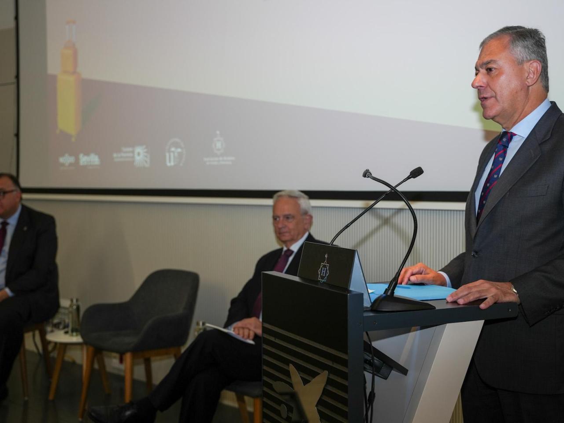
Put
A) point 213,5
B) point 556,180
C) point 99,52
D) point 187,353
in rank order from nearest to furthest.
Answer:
point 556,180
point 187,353
point 213,5
point 99,52

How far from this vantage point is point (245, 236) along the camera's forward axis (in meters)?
3.92

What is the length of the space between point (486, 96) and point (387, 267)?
1590 mm

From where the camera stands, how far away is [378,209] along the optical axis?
3.25m

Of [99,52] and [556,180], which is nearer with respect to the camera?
[556,180]

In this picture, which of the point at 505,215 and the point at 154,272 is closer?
the point at 505,215

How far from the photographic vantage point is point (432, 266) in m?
3.05

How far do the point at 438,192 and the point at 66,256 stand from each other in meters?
3.44

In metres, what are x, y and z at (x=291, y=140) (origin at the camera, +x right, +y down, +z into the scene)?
(0.06, -0.41, 3.56)

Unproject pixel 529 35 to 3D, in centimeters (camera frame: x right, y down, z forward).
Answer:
(71, -50, 171)

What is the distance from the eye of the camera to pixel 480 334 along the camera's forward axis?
173 cm

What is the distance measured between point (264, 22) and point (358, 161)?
3.62 ft

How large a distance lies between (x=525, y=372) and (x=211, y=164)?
8.94 ft

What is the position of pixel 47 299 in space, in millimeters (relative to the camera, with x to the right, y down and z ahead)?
(-1614, 610, 4296)

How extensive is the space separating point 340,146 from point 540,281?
195 cm

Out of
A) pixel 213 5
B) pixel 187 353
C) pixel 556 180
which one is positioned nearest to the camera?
pixel 556 180

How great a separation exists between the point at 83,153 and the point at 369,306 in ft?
13.0

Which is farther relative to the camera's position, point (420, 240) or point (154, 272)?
point (154, 272)

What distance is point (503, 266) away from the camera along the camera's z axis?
5.43 feet

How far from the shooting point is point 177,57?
4.19m

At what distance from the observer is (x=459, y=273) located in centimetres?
193

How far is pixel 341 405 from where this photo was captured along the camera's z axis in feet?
4.40

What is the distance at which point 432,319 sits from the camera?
4.40 feet
